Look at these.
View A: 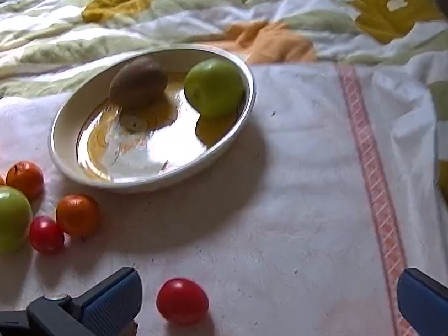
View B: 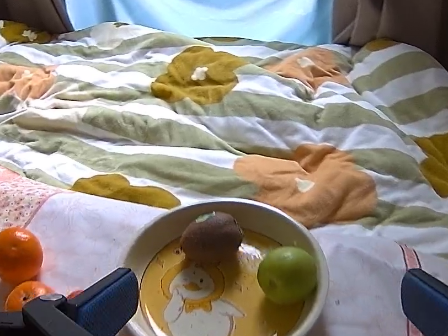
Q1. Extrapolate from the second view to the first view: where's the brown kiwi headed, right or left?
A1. left

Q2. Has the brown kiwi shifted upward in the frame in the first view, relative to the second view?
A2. yes

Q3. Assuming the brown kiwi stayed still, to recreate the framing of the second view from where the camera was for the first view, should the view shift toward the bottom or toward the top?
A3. toward the top

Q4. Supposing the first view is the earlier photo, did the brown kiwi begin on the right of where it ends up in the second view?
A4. no

